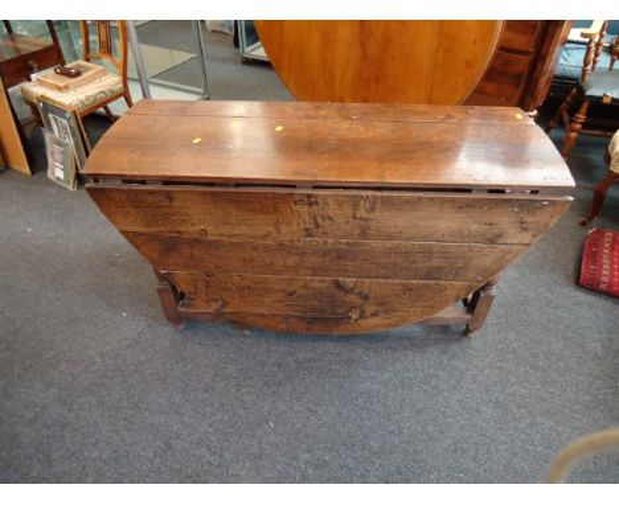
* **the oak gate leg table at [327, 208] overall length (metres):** 1.53
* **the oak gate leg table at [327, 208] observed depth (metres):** 1.89
